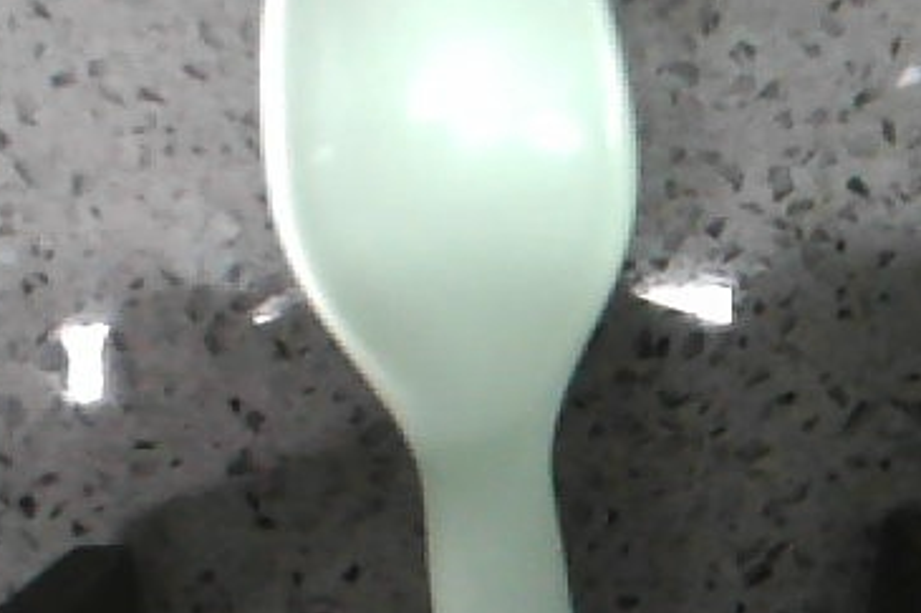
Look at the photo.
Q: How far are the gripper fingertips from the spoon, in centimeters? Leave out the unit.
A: 5.3
